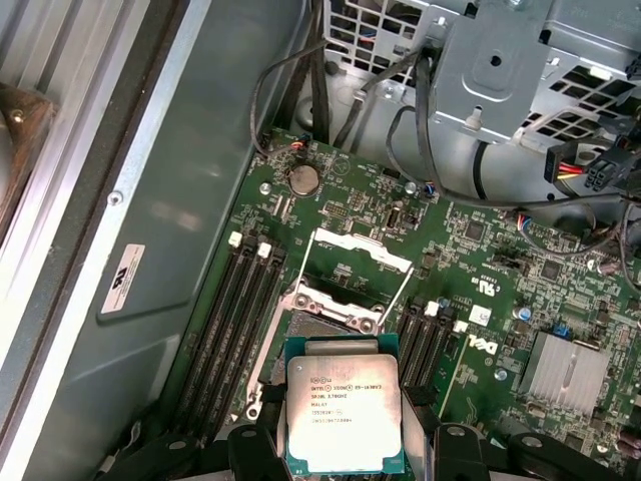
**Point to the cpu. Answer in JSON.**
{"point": [343, 411]}

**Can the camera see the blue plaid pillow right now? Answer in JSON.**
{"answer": false}

